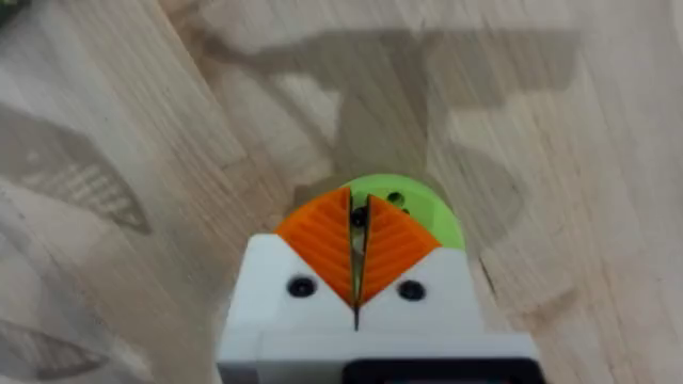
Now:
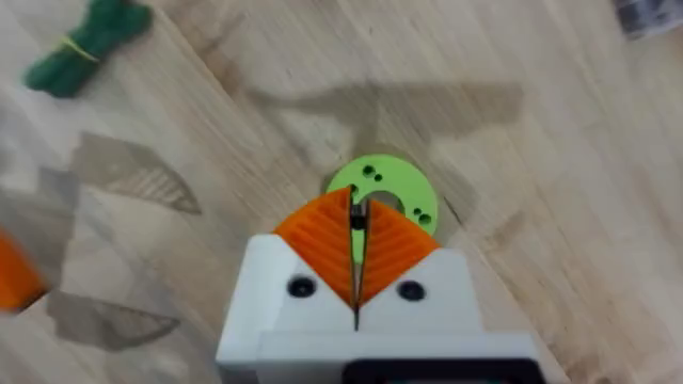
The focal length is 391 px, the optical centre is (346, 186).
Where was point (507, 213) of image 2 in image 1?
[556, 290]
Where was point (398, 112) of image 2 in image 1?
[440, 139]
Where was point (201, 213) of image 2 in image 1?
[150, 233]
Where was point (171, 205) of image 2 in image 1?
[109, 216]
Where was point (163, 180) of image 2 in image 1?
[101, 182]
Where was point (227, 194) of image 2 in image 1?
[189, 213]
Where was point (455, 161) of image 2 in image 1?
[503, 215]
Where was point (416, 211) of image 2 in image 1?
hidden
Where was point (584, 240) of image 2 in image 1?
[644, 335]
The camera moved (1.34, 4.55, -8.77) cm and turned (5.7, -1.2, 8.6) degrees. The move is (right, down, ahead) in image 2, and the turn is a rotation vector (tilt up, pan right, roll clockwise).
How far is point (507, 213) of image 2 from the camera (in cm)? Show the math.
Same point in image 1: (556, 290)
Lens distortion: small
Without the rotation = (556, 290) rotated by (-5.7, 1.2, -8.6) degrees = (590, 299)
Parallax in y = 299 - 213 = 86 px
Pixels from centre = 299 - 186 = 113 px
Depth = (focal length * move down - pixels from centre * move ahead) / parallax = (391 * 4.55 - 113 * (-8.77)) / 86 = (1779.05 - (-991.01)) / 86 = 2770.06 / 86 = 32.2 cm
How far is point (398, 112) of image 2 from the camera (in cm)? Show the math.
Same point in image 1: (440, 139)
Lens distortion: small
Without the rotation = (440, 139) rotated by (-5.7, 1.2, -8.6) degrees = (443, 164)
Parallax in y = 164 - 112 = 52 px
Pixels from centre = 164 - 186 = -22 px
Depth = (focal length * move down - pixels from centre * move ahead) / parallax = (391 * 4.55 - (-22) * (-8.77)) / 52 = (1779.05 - 192.94) / 52 = 1586.11 / 52 = 30.5 cm
